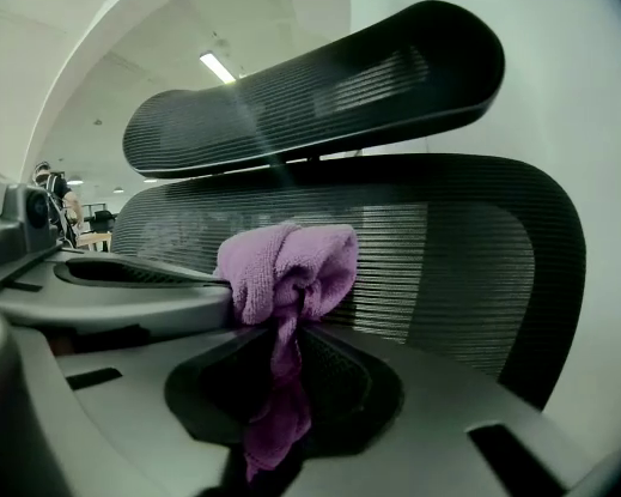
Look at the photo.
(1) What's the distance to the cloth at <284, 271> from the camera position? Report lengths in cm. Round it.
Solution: 9
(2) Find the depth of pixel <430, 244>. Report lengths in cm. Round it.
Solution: 13
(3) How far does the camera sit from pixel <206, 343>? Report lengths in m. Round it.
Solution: 0.07
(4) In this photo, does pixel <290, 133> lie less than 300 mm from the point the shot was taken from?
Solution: Yep
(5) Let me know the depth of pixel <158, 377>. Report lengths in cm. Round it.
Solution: 4
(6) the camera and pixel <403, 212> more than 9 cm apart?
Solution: Yep
